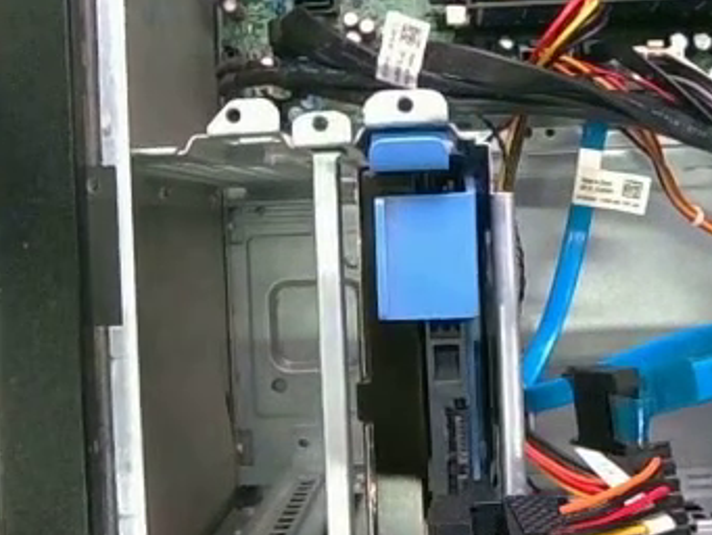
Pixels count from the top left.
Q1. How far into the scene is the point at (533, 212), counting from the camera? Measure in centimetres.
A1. Roughly 32.3 cm

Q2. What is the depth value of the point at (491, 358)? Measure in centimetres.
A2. Roughly 18.4 cm

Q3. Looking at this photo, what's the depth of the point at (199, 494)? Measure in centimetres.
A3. Roughly 27.3 cm

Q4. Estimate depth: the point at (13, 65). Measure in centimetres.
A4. Roughly 16.3 cm

